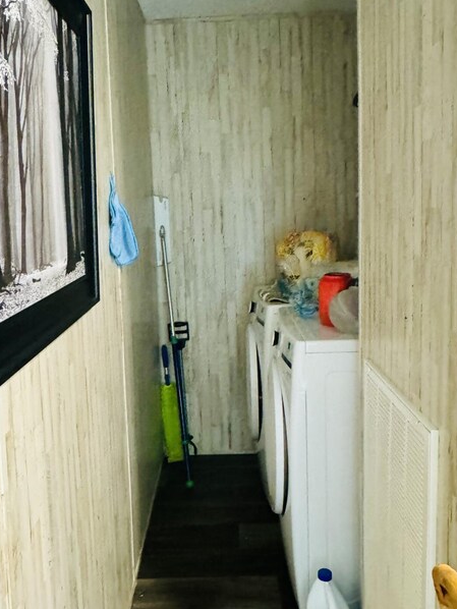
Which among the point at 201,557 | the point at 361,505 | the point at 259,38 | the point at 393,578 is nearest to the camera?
the point at 393,578

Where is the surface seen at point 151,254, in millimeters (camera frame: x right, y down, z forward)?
(-434, -284, 2998)

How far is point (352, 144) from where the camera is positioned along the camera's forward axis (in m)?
3.23

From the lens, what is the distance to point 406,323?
1428 mm

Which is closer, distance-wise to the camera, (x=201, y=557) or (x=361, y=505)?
(x=361, y=505)

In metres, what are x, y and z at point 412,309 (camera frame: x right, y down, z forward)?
(0.46, 0.01, 1.38)

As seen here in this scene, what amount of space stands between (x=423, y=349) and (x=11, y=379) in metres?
0.92

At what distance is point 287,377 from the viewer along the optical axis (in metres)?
2.03

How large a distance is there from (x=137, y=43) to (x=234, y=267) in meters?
1.37

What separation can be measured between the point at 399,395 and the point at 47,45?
1235 millimetres

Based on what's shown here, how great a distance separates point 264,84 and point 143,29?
765 millimetres

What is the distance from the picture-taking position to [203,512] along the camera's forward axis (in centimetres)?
282

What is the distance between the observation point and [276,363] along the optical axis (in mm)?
2244

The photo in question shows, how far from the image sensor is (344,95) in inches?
125

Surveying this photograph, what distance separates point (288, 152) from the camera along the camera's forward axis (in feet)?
10.6

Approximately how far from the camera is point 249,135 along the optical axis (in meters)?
3.20

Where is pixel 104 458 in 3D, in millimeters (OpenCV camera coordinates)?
(-410, 505, 1786)

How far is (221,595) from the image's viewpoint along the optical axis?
2.23 meters

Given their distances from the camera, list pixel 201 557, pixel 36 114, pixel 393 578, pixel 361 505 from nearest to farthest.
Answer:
pixel 36 114 → pixel 393 578 → pixel 361 505 → pixel 201 557

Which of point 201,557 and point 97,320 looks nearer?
point 97,320

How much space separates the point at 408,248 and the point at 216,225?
1983 millimetres

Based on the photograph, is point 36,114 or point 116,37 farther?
point 116,37

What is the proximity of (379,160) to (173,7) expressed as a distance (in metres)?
1.90
